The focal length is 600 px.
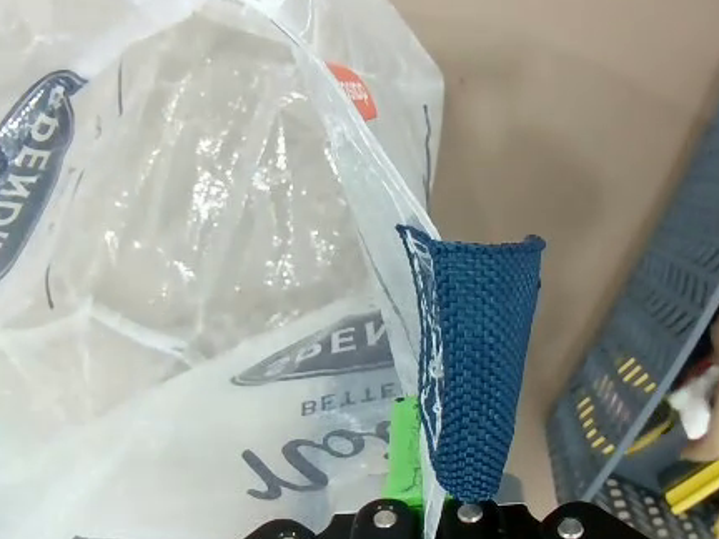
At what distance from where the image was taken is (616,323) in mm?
331

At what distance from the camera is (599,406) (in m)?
0.288

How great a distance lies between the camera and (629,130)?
33.5 cm

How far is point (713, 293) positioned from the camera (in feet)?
0.711

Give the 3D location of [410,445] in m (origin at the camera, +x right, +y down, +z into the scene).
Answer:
(0.011, 0.038, 0.127)

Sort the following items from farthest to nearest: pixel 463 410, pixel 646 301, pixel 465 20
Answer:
1. pixel 465 20
2. pixel 646 301
3. pixel 463 410

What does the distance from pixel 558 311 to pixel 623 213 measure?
0.074 meters

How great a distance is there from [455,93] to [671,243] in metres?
0.152

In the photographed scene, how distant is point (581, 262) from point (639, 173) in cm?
6.7

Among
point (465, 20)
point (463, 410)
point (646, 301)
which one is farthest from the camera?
point (465, 20)

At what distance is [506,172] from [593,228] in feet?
0.210

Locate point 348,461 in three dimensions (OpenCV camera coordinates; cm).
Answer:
(-0.3, 5.8, 17.6)

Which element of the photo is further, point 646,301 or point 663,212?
point 663,212

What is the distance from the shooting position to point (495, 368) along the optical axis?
4.45 inches

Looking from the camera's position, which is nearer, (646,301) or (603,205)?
(646,301)

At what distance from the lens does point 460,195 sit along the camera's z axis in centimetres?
35.5

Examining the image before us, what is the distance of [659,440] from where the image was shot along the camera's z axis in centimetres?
35.3

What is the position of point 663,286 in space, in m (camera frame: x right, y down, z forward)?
(0.157, 0.008, 0.283)

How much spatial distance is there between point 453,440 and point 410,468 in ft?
0.049

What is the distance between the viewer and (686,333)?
22.4 centimetres

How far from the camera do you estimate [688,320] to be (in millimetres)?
231

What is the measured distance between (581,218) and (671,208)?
5.8cm
